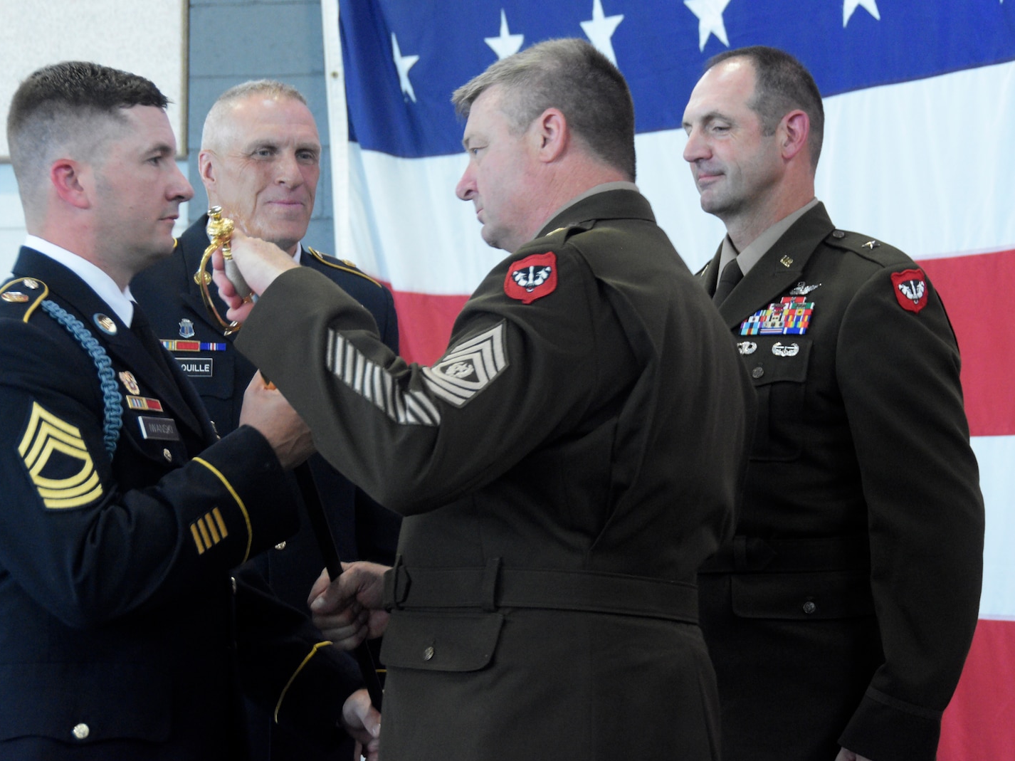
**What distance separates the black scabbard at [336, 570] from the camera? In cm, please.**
178.8 cm

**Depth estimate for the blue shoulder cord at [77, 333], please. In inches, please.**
65.0 in

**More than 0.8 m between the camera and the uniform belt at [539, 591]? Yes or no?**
yes

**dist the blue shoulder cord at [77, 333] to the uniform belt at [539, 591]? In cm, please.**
51.7 cm

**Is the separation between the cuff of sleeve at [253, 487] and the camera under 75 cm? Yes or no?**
no

